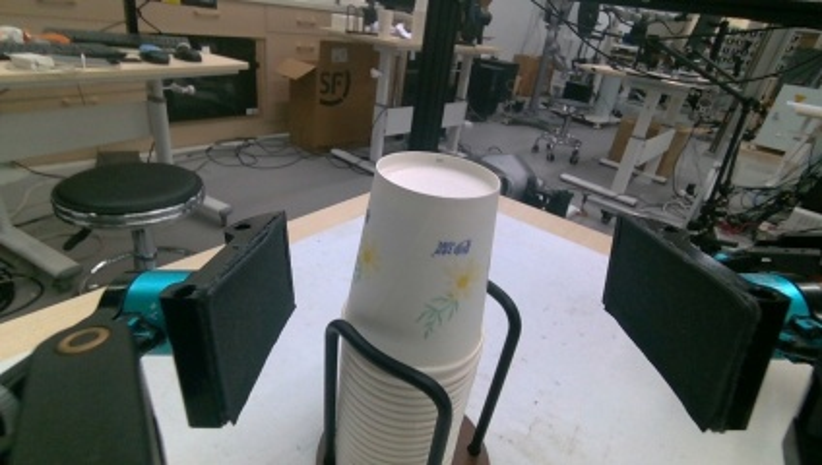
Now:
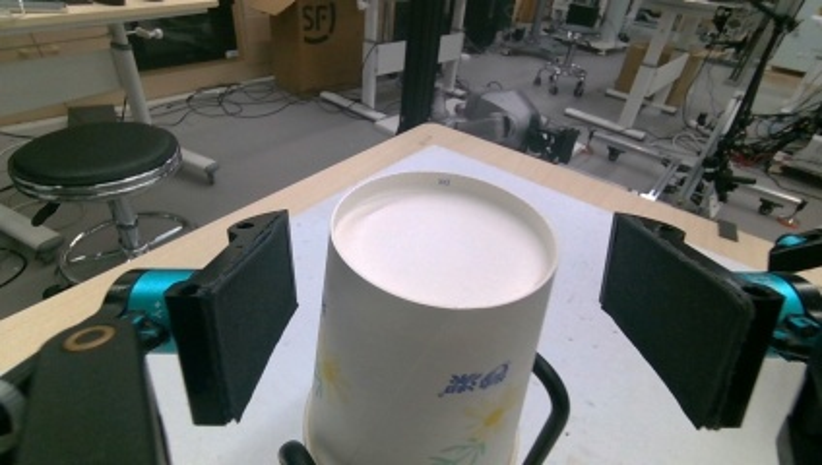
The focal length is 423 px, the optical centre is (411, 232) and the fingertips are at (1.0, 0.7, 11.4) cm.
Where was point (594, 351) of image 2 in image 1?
[563, 348]
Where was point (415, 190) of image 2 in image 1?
[422, 164]
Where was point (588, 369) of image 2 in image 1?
[556, 360]
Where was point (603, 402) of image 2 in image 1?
[569, 383]
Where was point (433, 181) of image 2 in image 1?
[433, 159]
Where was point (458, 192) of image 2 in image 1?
[446, 172]
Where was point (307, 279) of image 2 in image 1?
[308, 286]
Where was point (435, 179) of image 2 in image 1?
[434, 158]
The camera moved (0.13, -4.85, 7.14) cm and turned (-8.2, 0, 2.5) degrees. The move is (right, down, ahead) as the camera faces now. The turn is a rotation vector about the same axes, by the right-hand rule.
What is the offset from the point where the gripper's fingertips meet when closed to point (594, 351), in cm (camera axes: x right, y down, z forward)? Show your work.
In image 1: (563, 348)
Lens distortion: small
Corrected for the turn = (563, 348) rotated by (8.2, 0, -2.5) degrees = (562, 278)
Disparity in y = 278 - 351 = -73 px
Pixels from centre = 278 - 232 = 46 px
Depth = (focal length * move down - pixels from centre * move ahead) / disparity = (423 * (-4.85) - 46 * 7.14) / (-73) = (-2051.55 - 328.44) / (-73) = -2379.99 / (-73) = 32.6 cm
Right of the camera: about 14.2 cm
Down from the camera: about 9.3 cm
From the fingertips = (right, down, depth) - fingertips = (14.2, 9.3, 32.6) - (1.0, 0.7, 11.4) = (13.2, 8.6, 21.2) cm
Between the fingers? no
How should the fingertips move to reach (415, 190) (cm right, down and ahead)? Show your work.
In image 1: (422, 164)
Lens distortion: small
Corrected for the turn = (422, 164) rotated by (8.2, 0, -2.5) degrees = (418, 100)
Disparity in y = 100 - 190 = -90 px
Pixels from centre = 100 - 232 = -132 px
Depth = (focal length * move down - pixels from centre * move ahead) / disparity = (423 * (-4.85) - (-132) * 7.14) / (-90) = (-2051.55 - (-942.48)) / (-90) = -1109.07 / (-90) = 12.3 cm
Right of the camera = (x - centre x) * depth / focal length = (415 - 411) * 12.3 / 423 = 0.1 cm
Down from the camera = (y - centre y) * depth / focal length = (190 - 232) * 12.3 / 423 = -1.2 cm
From the fingertips = (right, down, depth) - fingertips = (0.1, -1.2, 12.3) - (1.0, 0.7, 11.4) = (-0.9, -1.9, 0.9) cm
Between the fingers? maybe
